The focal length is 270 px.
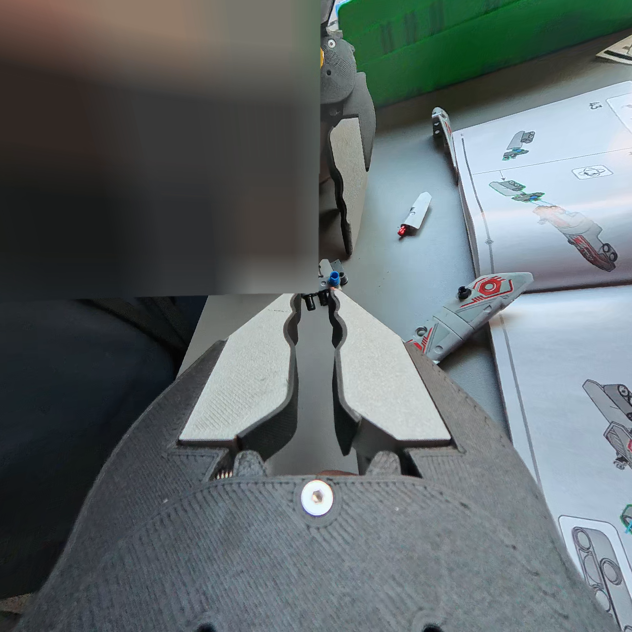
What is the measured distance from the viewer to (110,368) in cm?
24.6

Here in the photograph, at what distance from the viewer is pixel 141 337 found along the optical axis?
0.275 meters

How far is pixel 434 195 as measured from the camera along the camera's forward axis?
0.741 ft

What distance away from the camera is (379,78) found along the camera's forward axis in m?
0.309

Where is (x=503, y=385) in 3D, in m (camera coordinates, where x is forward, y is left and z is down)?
(0.133, -0.094, 0.035)

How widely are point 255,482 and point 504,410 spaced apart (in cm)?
13.3

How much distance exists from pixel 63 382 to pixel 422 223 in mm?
319

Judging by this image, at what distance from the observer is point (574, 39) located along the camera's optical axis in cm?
25.3

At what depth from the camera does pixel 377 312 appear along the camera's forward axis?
0.188 metres

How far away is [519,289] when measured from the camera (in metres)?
0.135

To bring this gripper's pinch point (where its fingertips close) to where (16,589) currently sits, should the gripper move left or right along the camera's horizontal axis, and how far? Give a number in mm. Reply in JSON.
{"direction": "left", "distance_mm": 263}

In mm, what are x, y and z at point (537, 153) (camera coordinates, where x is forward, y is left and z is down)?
(199, -167, -122)

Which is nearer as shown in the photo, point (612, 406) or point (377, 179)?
point (612, 406)

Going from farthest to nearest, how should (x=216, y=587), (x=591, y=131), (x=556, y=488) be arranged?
(x=591, y=131)
(x=556, y=488)
(x=216, y=587)

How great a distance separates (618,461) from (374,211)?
21.8cm

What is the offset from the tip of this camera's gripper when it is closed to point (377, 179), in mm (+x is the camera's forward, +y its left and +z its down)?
(114, -62, -123)

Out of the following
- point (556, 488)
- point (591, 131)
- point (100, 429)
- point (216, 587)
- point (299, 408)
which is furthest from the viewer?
point (100, 429)

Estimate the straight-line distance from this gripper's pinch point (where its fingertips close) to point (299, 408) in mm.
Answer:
78

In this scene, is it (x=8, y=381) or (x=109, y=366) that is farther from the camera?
(x=109, y=366)

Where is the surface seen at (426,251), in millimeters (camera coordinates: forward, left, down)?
(199, -83, -49)

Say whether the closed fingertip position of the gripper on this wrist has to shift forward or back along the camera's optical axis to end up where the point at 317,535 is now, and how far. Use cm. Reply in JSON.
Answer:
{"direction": "back", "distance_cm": 10.8}

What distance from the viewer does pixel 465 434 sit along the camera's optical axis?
0.215 ft

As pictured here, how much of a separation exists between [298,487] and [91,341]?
0.273 metres

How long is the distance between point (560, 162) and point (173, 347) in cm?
37.4

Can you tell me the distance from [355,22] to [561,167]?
0.818ft

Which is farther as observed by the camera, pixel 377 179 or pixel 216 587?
pixel 377 179

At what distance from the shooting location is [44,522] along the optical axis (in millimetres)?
213
